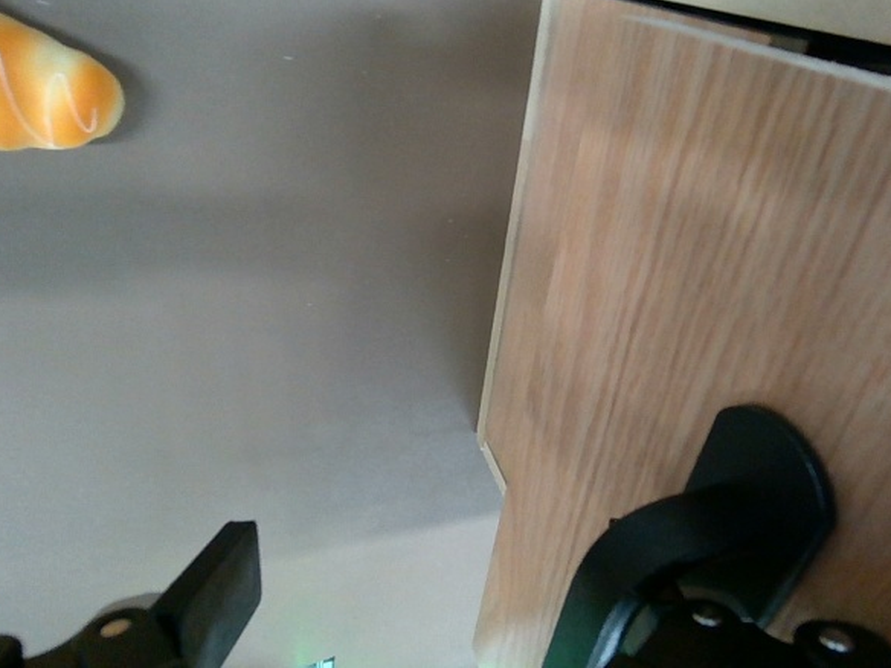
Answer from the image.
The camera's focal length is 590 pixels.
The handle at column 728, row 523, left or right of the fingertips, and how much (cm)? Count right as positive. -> +6.7
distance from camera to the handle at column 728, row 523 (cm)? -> 12.6
